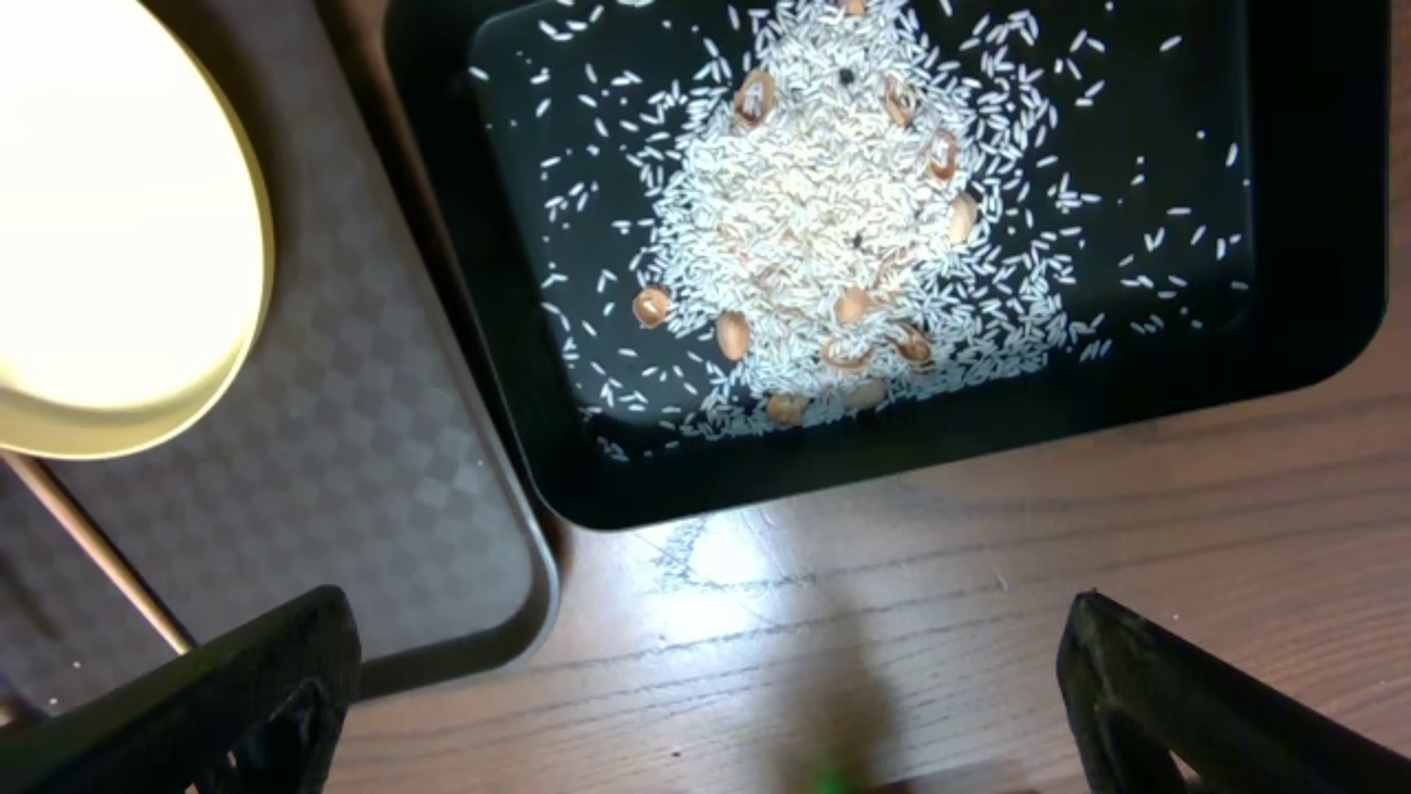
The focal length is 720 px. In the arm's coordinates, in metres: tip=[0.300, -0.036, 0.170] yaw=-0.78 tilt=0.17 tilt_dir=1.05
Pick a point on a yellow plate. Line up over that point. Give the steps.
Yellow plate: pixel (135, 201)
Going straight down, the gripper lands at: (722, 362)
Error right in the picture ≈ -0.220 m
Error up in the picture ≈ 0.056 m
Picture right, in the arm's axes = (cos(yaw), sin(yaw)) = (cos(-0.78), sin(-0.78)) = (0.711, -0.703)
Picture up, in the arm's axes = (-sin(yaw), cos(yaw)) = (0.703, 0.711)
Move = error right × picture right + error up × picture up = -0.220 × (0.711, -0.703) + 0.056 × (0.703, 0.711) = (-0.117, 0.194) m
Target = tip + move = (0.300, -0.036) + (-0.117, 0.194) = (0.183, 0.158) m
Length of the move = √((-0.117)² + 0.194²) = 0.227 m
Lined up to begin with (within 0.02 m)? 0.227 ≥ 0.02, so no
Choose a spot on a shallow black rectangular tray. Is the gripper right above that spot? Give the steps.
Shallow black rectangular tray: pixel (1306, 54)
Going straight down, the gripper lands at: (722, 362)
Error right in the picture ≈ 0.173 m
Error up in the picture ≈ 0.102 m
Picture right, in the arm's axes = (cos(yaw), sin(yaw)) = (cos(-0.78), sin(-0.78)) = (0.711, -0.703)
Picture up, in the arm's axes = (-sin(yaw), cos(yaw)) = (0.703, 0.711)
Move = error right × picture right + error up × picture up = 0.173 × (0.711, -0.703) + 0.102 × (0.703, 0.711) = (0.195, -0.049) m
Target = tip + move = (0.300, -0.036) + (0.195, -0.049) = (0.495, -0.085) m
Length of the move = √(0.195² + (-0.049)²) = 0.201 m
Lined up (within 0.02 m)? 0.201 ≥ 0.02, so no
